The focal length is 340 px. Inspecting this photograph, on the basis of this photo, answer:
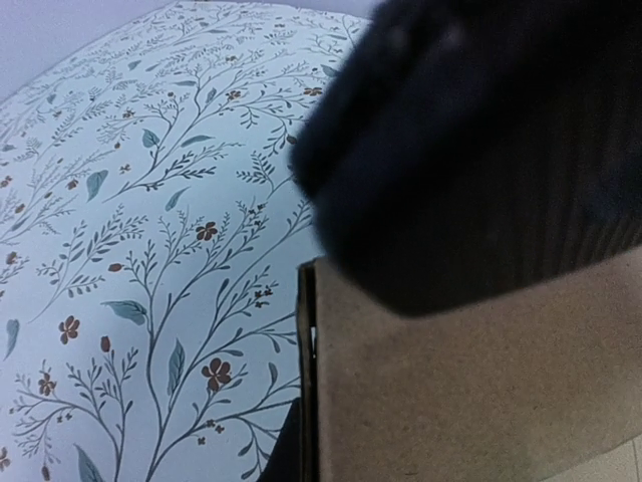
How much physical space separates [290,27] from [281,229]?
359 mm

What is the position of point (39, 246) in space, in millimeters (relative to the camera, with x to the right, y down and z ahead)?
(-200, 8, 189)

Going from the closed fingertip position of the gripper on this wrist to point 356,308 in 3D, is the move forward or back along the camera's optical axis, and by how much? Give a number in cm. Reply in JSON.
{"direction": "back", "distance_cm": 3.8}

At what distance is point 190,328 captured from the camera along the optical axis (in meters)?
0.165

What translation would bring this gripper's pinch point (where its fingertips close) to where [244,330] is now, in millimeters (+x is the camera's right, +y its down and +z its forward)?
(-38, -5, 73)

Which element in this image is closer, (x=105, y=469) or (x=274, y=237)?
(x=105, y=469)

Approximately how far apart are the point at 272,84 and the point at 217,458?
0.309m

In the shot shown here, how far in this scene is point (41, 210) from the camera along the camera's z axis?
0.209 metres

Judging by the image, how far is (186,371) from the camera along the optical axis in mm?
151

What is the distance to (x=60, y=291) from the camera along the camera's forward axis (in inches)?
6.73

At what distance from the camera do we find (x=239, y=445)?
0.132m

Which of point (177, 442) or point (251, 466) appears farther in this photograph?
point (177, 442)

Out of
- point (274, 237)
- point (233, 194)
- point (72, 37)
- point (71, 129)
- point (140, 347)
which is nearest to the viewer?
point (140, 347)

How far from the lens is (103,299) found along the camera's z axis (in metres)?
0.170

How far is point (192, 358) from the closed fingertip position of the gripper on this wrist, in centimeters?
8.9

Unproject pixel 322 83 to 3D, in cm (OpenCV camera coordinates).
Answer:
(0.4, -14.9, 31.4)

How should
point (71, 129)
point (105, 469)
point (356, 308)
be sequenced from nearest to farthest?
point (356, 308) < point (105, 469) < point (71, 129)

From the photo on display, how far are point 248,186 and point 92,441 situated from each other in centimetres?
18.2

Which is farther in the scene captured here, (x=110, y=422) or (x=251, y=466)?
(x=110, y=422)

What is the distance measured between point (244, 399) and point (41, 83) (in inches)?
20.47

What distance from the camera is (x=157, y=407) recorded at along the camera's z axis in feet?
0.455

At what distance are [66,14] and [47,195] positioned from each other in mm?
399

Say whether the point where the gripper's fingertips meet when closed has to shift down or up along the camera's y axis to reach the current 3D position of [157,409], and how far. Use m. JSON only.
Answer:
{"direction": "down", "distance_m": 0.031}

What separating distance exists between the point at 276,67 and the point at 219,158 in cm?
15.7

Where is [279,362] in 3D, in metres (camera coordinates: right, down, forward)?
(-0.019, 0.061, 0.157)

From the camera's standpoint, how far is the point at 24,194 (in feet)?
0.721

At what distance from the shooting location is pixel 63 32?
0.378 m
